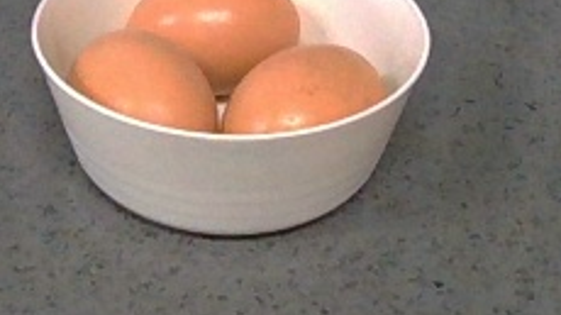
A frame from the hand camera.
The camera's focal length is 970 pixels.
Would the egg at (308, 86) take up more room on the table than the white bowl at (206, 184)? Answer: no
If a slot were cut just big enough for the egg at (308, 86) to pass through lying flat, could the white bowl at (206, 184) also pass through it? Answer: no
